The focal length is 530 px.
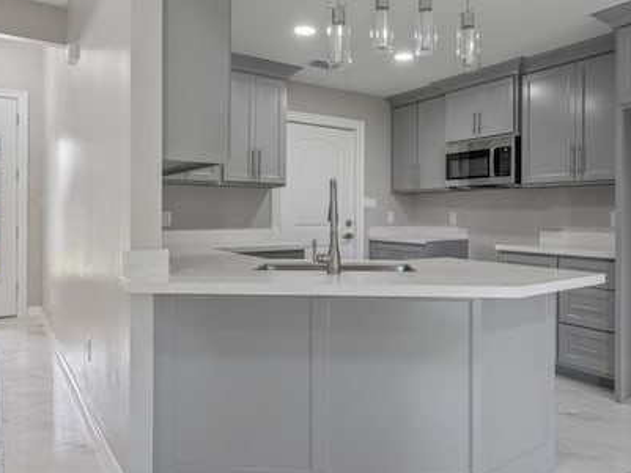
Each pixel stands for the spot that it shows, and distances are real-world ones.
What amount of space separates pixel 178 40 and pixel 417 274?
4.41 feet

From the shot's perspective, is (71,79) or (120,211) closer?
(120,211)

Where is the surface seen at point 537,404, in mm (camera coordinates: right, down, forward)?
(949, 716, 2295)

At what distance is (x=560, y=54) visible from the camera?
12.4ft

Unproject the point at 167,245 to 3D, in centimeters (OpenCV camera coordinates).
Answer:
(-118, 7, 432)

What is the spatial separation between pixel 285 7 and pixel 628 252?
2559mm

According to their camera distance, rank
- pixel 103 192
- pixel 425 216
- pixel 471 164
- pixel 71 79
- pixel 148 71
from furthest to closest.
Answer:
pixel 425 216 > pixel 471 164 > pixel 71 79 > pixel 103 192 > pixel 148 71

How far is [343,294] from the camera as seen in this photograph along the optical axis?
1862 mm

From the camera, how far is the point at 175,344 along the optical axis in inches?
83.4

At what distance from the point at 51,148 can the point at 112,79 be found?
291 cm

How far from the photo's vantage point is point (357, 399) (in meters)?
2.10

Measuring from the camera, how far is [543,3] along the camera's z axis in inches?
117

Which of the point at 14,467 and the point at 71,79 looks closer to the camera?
the point at 14,467

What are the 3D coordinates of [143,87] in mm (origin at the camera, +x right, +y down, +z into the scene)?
(-641, -562, 1996)

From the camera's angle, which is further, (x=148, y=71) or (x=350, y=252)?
(x=350, y=252)

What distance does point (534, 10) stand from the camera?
120 inches

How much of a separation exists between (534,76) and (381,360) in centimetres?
297

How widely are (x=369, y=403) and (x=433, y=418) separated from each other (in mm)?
255

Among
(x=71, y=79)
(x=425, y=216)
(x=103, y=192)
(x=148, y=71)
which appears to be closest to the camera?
(x=148, y=71)

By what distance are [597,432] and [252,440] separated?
6.06 feet

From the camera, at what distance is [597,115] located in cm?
361

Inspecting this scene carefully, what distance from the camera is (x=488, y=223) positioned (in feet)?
16.1

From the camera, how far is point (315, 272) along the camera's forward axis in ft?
7.69
